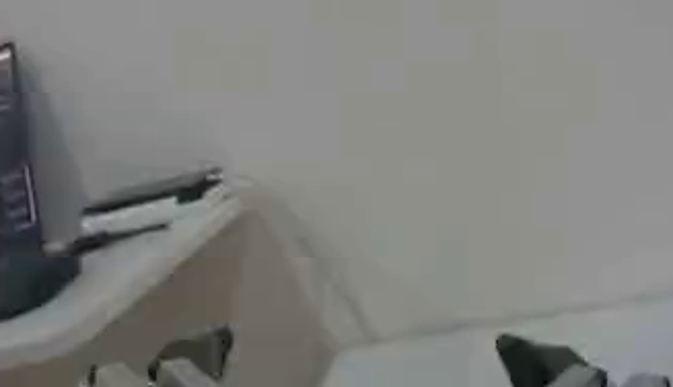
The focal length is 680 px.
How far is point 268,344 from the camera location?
846mm

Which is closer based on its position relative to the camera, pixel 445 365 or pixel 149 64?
pixel 445 365

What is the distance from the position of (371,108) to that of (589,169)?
0.23m

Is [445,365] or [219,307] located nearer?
[445,365]

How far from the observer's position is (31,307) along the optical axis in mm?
556

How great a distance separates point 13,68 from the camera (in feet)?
2.67

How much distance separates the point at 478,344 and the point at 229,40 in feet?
1.40

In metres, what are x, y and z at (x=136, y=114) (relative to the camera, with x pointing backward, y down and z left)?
(-0.810, -0.095, 0.239)

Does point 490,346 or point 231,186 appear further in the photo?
point 231,186

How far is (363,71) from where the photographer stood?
0.72 metres

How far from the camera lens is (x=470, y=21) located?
2.223 feet

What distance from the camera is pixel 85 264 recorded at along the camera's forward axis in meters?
0.66

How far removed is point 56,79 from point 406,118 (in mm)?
435

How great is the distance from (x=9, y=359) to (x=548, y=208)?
1.692 ft

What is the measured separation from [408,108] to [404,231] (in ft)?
0.45

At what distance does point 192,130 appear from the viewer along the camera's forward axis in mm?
797

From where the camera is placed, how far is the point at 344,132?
2.447 feet

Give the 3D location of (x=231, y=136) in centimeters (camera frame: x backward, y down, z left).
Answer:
(-78.4, -6.6, 12.1)

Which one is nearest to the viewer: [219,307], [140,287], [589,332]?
[140,287]

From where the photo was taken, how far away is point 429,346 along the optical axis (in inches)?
29.49

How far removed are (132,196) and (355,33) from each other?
317 mm

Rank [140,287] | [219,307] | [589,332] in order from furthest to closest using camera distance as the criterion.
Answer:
[219,307], [589,332], [140,287]

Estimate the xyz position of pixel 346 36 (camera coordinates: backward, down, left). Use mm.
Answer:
(-716, -167, -11)
